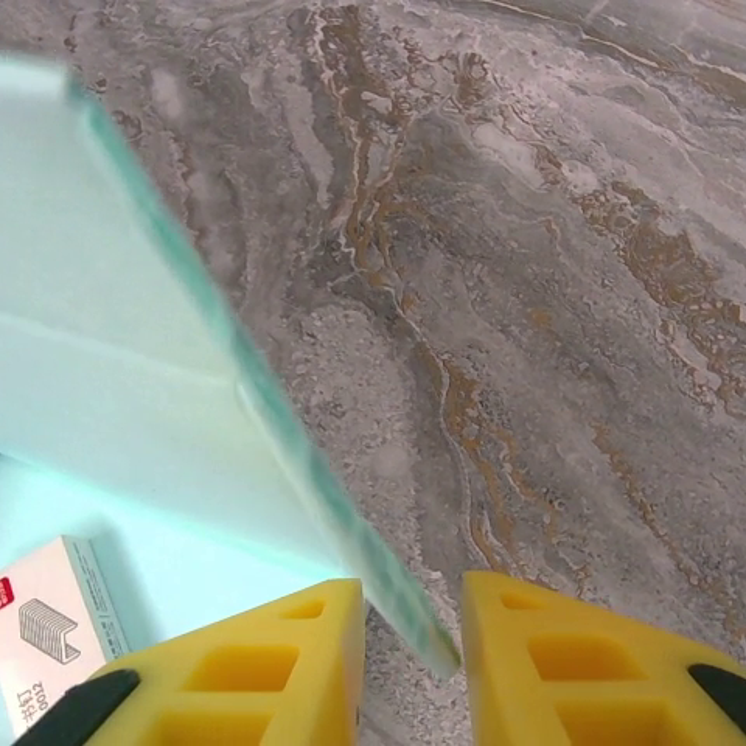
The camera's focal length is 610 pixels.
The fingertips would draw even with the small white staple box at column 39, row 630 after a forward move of 6.0 centimeters.
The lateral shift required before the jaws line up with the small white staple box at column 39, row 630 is 10.9 centimeters to the left.
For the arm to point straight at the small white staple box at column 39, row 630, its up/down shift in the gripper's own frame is 7.3 centimeters down.
